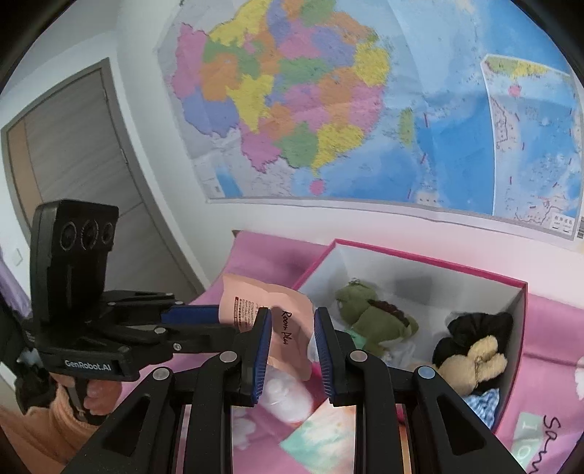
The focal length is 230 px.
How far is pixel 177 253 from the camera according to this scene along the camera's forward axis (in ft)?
4.540

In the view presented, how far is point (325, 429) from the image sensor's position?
16.8 centimetres

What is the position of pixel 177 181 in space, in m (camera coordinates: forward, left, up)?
(0.879, 0.519, 0.333)

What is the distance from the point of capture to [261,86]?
0.305 meters

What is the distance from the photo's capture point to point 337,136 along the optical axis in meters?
0.282

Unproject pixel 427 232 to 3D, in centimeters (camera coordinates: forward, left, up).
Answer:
(27.4, -18.8, 3.3)

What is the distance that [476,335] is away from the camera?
18.7cm

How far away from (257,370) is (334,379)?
0.094 ft

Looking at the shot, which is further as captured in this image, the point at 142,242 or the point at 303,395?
the point at 142,242

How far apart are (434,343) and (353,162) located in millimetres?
272

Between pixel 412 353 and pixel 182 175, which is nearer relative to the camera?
pixel 412 353

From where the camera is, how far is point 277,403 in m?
0.176

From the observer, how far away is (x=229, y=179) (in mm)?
554

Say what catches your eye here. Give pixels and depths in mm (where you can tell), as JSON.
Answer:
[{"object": "pouch", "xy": [288, 328]}, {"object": "black-and-tan plush", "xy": [474, 350], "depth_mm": 160}, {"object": "frog plush", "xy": [372, 317], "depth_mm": 255}, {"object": "box", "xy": [518, 327]}]

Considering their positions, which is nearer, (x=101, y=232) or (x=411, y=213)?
(x=101, y=232)

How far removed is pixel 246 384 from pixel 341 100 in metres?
0.313

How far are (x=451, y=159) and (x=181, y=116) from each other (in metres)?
0.719

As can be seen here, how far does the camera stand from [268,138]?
0.372 metres
